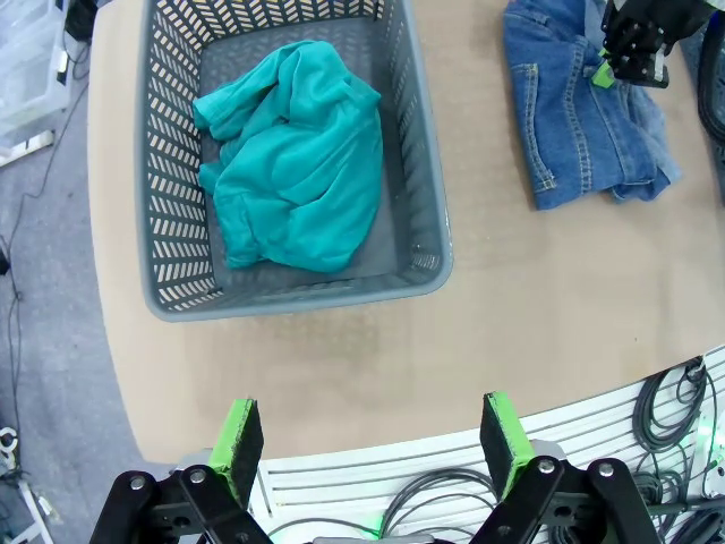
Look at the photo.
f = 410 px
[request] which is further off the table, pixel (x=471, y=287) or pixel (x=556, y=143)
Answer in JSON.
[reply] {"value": "pixel (x=556, y=143)"}
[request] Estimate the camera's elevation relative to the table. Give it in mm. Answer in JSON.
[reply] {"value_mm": 399}
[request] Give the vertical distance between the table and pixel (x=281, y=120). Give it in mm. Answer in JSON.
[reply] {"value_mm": 57}
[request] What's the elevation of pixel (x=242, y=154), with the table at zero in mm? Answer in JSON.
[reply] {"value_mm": 66}
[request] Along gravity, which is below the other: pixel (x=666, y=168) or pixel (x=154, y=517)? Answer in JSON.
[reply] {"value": "pixel (x=666, y=168)"}
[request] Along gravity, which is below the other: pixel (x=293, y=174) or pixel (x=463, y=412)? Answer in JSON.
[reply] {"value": "pixel (x=463, y=412)"}
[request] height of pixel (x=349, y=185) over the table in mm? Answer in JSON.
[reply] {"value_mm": 59}
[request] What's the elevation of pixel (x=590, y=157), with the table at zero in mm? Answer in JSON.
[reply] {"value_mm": 54}
